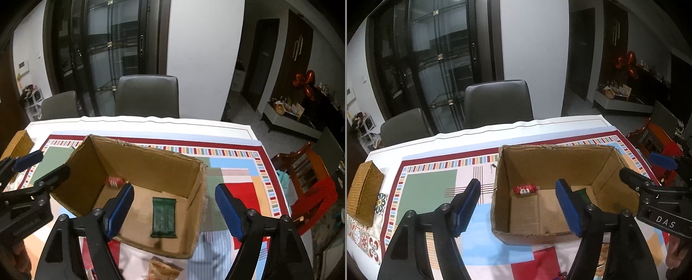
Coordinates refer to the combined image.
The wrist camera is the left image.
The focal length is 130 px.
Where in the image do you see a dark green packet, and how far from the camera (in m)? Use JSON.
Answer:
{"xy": [164, 218], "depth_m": 0.254}

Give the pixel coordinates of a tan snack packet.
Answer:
(164, 269)

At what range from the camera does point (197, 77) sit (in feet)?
3.432

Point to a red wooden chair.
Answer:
[310,183]

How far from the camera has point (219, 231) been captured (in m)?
0.252

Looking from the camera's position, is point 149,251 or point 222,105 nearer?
point 149,251

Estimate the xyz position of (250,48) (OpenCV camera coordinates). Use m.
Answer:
(1.808, -2.358, 2.076)

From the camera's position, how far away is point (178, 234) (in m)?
0.242

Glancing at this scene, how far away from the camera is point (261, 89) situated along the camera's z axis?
2003mm

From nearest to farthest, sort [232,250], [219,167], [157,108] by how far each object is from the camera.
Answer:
[232,250], [219,167], [157,108]

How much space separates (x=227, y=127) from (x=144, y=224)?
48.3 centimetres

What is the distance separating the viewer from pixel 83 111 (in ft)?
4.851

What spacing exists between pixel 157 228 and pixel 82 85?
1796mm

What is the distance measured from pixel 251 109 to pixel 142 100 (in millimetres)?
2471

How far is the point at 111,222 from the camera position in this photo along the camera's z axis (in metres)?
0.064

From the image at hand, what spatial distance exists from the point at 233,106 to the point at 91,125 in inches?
97.93

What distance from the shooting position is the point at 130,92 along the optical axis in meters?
0.708

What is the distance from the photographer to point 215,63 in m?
0.931

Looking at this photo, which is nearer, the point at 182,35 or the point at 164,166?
the point at 164,166

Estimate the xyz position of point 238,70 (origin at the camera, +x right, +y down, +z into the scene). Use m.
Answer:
(1.543, -1.904, 2.549)
